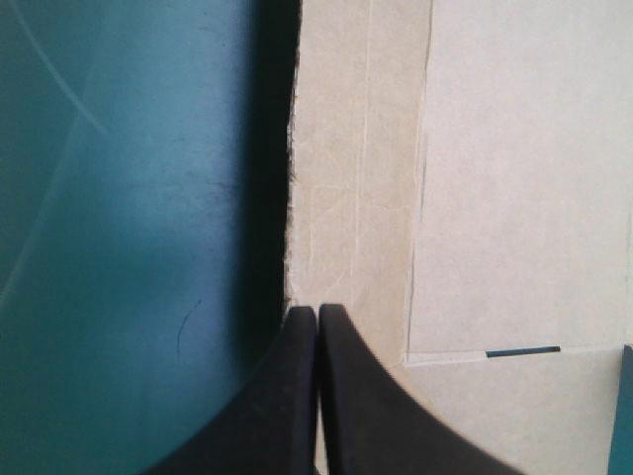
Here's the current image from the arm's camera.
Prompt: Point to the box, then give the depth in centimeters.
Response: x=495, y=198, 28 cm

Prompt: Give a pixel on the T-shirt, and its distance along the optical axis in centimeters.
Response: I'd need a view that shows the T-shirt, and this one doesn't.

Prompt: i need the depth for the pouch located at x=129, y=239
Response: This photo doesn't show any pouch.

